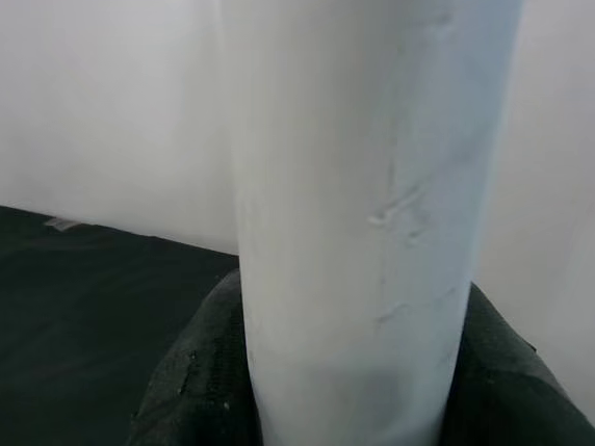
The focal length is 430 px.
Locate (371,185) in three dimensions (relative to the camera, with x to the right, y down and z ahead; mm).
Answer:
(10, -5, 56)

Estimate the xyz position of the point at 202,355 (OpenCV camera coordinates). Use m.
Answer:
(-0.014, 0.020, 0.062)

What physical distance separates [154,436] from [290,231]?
0.107ft

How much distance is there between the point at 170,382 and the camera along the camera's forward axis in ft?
0.196

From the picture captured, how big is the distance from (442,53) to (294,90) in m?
0.019

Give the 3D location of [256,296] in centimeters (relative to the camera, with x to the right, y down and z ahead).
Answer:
(-0.6, 1.1, 6.0)

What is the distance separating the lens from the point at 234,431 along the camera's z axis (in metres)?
0.056

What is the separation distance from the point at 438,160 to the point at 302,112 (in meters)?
0.019

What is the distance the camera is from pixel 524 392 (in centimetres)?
5.6

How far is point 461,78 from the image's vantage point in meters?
0.052

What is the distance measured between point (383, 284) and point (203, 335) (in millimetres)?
31

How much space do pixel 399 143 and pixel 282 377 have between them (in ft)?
0.120

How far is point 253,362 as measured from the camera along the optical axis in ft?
0.209

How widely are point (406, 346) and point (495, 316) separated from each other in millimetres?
25

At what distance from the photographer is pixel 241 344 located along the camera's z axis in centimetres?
6.6

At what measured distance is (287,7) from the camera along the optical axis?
0.165 ft

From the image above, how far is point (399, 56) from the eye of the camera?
1.98 inches

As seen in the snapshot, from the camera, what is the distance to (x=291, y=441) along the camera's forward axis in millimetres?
61
